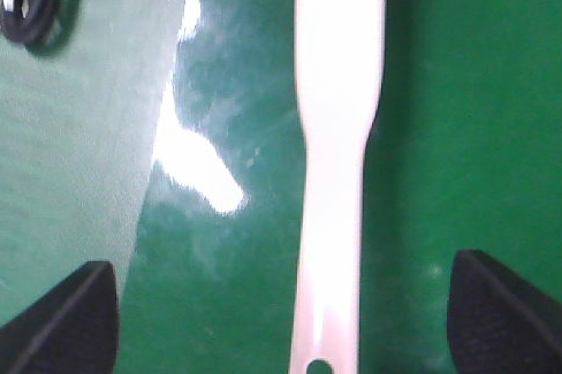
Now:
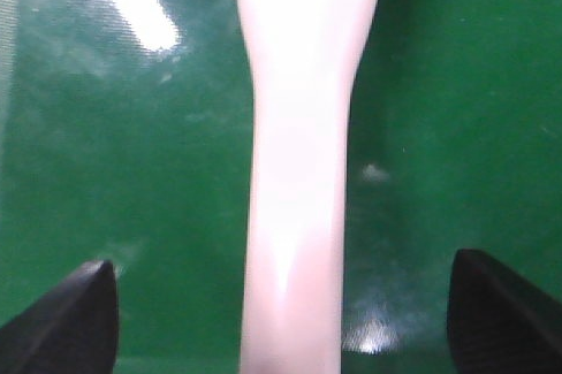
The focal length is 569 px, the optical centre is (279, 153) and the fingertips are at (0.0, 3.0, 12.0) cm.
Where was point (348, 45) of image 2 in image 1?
[363, 120]
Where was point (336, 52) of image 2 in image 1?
[354, 125]
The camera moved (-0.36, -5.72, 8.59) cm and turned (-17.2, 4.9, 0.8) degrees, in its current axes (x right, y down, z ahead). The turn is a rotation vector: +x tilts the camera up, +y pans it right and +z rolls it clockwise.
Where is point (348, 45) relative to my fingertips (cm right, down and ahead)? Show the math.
Same point in image 1: (363, 120)
Lens distortion: small
Without the rotation = (363, 120) rotated by (17.2, -4.9, -0.8) degrees = (316, -60)
Shift in y = -60 − 45 = -105 px
Pixels from centre = -60 − 153 = -213 px
Depth = (focal length × move down − pixels from centre × move ahead) ÷ shift = (569 × (-5.72) − (-213) × 8.59) ÷ (-105) = (-3254.68 − (-1829.67)) ÷ (-105) = -1425.01 ÷ (-105) = 13.6 cm
Right of the camera = (x − centre x) × depth ÷ focal length = (348 − 279) × 13.6 ÷ 569 = 1.6 cm
Down from the camera = (y − centre y) × depth ÷ focal length = (45 − 153) × 13.6 ÷ 569 = -2.6 cm
From the fingertips = (right, down, depth) − fingertips = (1.6, -2.6, 13.6) − (0.0, 3.0, 12.0) = (1.6, -5.6, 1.6) cm
If I closed now, would that point be between the fingertips? no
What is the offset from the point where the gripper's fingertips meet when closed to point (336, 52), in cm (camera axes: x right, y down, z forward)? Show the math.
Same point in image 1: (354, 125)
Lens distortion: small
Without the rotation = (354, 125) rotated by (17.2, -4.9, -0.8) degrees = (306, -54)
Shift in y = -54 − 52 = -106 px
Pixels from centre = -54 − 153 = -207 px
Depth = (focal length × move down − pixels from centre × move ahead) ÷ shift = (569 × (-5.72) − (-207) × 8.59) ÷ (-106) = (-3254.68 − (-1778.13)) ÷ (-106) = -1476.55 ÷ (-106) = 13.9 cm
Right of the camera = (x − centre x) × depth ÷ focal length = (336 − 279) × 13.9 ÷ 569 = 1.4 cm
Down from the camera = (y − centre y) × depth ÷ focal length = (52 − 153) × 13.9 ÷ 569 = -2.5 cm
From the fingertips = (right, down, depth) − fingertips = (1.4, -2.5, 13.9) − (0.0, 3.0, 12.0) = (1.4, -5.5, 1.9) cm
If I closed now, would that point be between the fingertips? no
